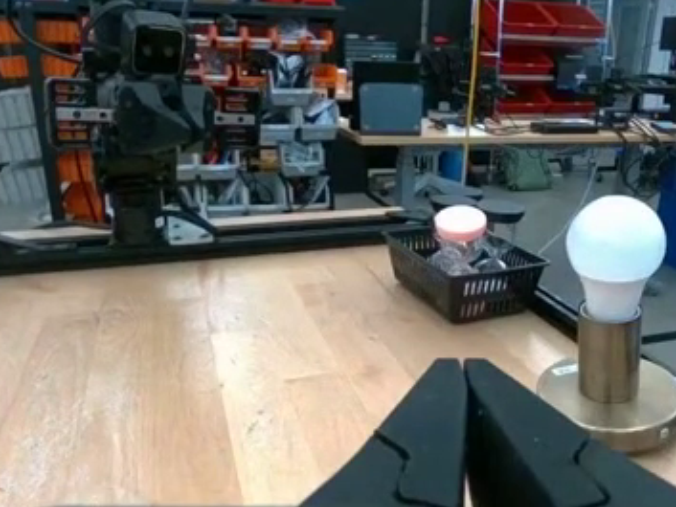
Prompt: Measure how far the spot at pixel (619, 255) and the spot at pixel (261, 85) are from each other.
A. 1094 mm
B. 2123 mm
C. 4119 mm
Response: B

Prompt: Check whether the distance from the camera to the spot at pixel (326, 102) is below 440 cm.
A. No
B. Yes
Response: B

